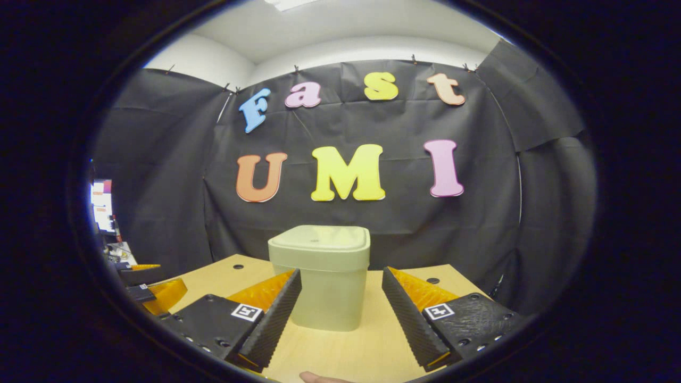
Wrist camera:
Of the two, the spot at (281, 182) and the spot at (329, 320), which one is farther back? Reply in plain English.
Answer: Given the spot at (281, 182) and the spot at (329, 320), the farther one from the lens is the spot at (281, 182).
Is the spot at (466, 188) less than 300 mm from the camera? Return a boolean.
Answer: false
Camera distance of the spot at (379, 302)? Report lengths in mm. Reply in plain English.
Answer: In camera coordinates, the spot at (379, 302) has a depth of 449 mm.
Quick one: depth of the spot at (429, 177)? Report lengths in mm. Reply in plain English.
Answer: In camera coordinates, the spot at (429, 177) has a depth of 683 mm.
